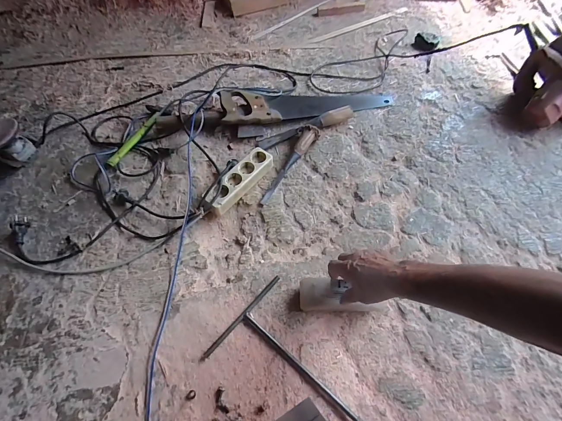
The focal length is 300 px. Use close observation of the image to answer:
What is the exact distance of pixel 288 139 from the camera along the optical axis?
0.82 meters

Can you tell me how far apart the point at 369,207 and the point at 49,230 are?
0.73m

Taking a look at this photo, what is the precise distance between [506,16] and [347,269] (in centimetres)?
130.4

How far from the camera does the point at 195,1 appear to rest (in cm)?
120.6

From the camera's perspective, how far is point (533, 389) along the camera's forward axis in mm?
501

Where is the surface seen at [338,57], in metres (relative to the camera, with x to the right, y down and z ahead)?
(0.202, -0.539, 1.049)

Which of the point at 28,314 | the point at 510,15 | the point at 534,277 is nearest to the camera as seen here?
the point at 534,277

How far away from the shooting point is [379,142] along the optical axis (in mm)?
817

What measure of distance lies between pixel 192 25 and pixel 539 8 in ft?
4.33

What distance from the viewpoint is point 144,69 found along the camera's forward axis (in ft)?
3.33

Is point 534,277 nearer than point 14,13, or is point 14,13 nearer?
point 534,277

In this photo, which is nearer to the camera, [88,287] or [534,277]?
[534,277]

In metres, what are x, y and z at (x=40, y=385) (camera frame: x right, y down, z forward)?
(-0.406, 0.296, 0.504)

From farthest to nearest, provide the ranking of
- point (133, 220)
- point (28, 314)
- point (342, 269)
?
1. point (133, 220)
2. point (28, 314)
3. point (342, 269)

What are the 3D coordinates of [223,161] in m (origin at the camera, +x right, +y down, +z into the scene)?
(-0.154, -0.132, 0.800)

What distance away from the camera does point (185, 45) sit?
1096mm

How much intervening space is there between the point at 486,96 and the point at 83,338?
120.0 centimetres

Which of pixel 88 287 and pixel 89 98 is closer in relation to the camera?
pixel 88 287

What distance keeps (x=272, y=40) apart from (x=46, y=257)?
3.235 feet

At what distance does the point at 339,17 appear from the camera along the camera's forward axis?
117.9 centimetres

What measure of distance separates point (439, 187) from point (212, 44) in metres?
0.92

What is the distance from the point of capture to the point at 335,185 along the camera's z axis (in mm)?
748

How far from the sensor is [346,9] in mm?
1196
